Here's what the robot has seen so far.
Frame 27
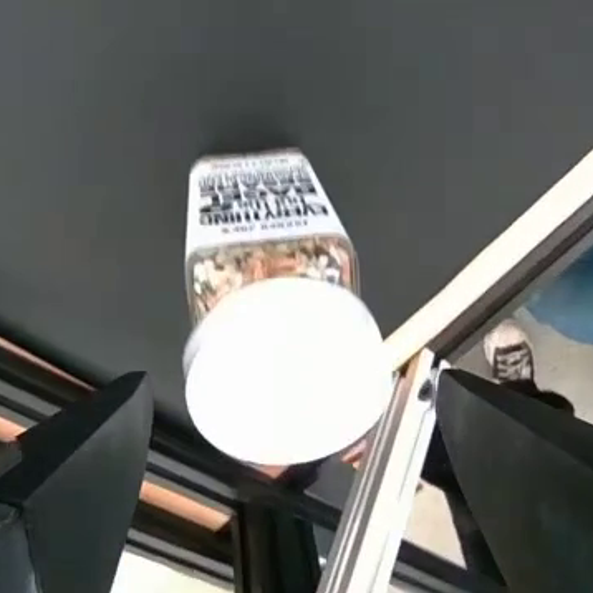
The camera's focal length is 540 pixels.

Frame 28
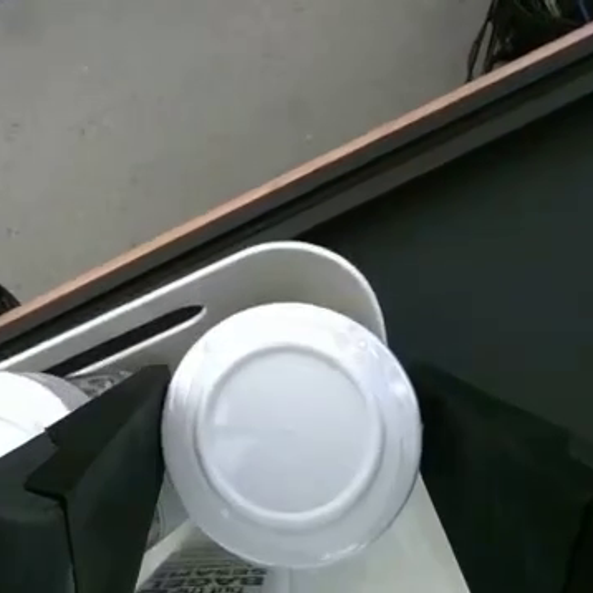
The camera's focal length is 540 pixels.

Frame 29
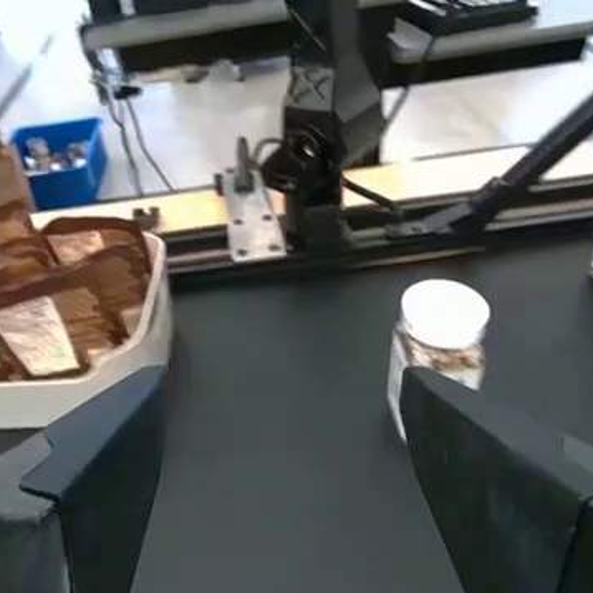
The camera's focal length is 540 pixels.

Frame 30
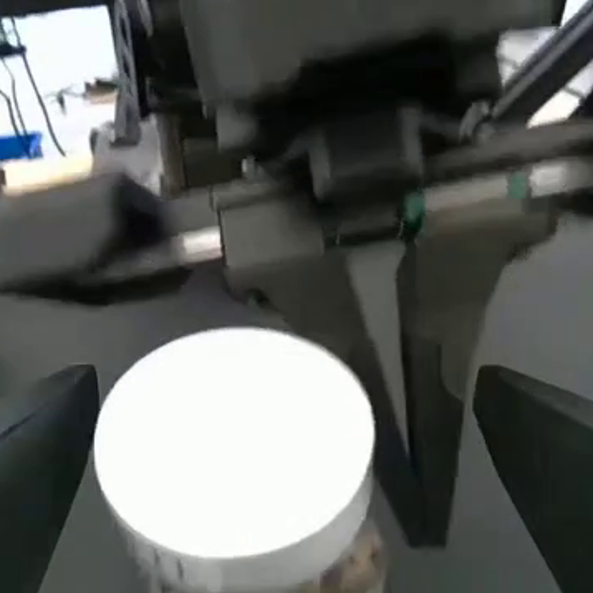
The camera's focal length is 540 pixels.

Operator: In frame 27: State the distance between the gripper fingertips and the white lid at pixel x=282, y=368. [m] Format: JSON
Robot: {"value_m": 0.007}
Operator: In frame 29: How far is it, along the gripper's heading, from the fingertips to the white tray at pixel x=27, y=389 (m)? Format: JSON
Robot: {"value_m": 0.227}
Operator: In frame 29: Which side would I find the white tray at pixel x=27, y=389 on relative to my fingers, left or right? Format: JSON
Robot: {"value": "left"}
